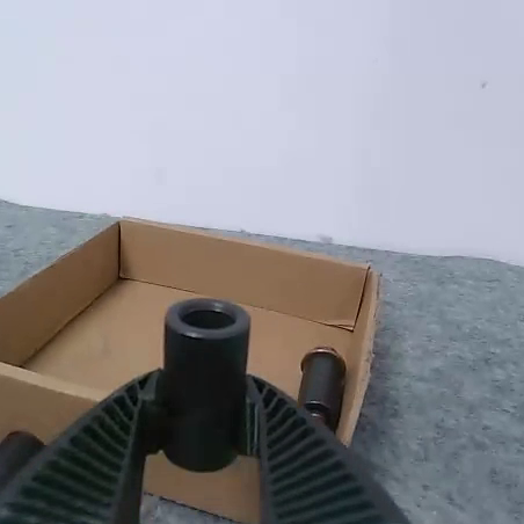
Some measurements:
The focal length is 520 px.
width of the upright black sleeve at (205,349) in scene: 0.7 in
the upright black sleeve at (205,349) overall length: 1.5 in
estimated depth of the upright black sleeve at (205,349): 4.0 in
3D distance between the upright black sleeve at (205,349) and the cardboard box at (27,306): 6.6 in
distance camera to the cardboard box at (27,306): 9.5 in
